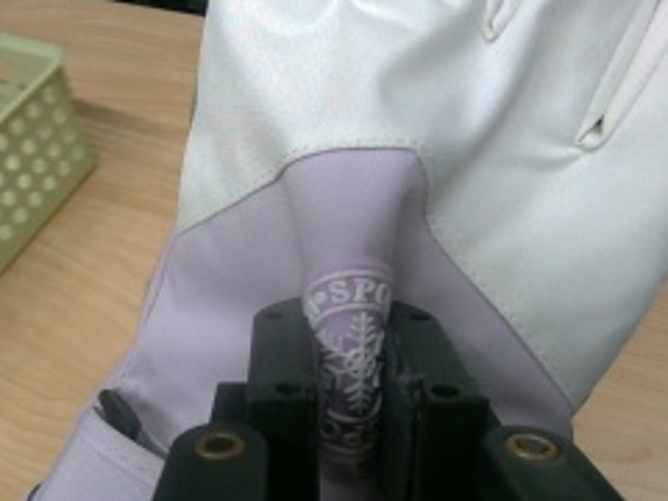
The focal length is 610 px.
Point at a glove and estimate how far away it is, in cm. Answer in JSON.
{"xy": [466, 148], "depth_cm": 10.0}
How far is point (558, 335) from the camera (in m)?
0.104
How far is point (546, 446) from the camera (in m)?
0.071
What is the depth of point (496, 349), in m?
0.105
